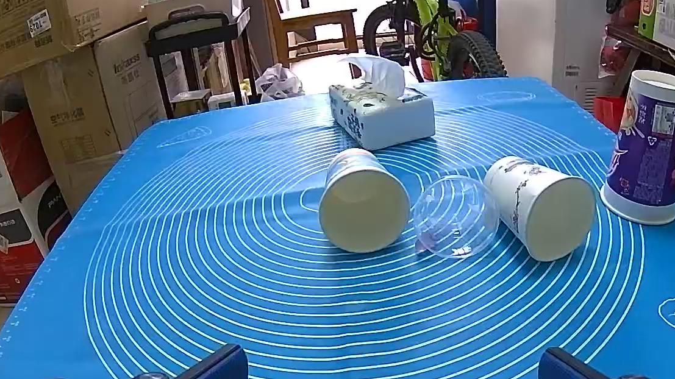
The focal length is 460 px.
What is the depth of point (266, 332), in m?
0.296
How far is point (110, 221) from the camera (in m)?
0.434
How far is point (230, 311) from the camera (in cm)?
31.4
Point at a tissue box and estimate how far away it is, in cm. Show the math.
Position in the image: (376, 119)
Edge pixels: (380, 93), (385, 147)
Span in pixels = √((385 − 380)² + (147 − 93)²) = 54 px
True span ≈ 6.3 cm
Distance = focal length × true span ÷ span in pixels = 460 × 6.3 ÷ 54 = 53.7 cm
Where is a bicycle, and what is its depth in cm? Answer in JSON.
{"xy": [427, 28], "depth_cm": 116.3}
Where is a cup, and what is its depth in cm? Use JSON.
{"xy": [549, 208], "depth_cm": 31.1}
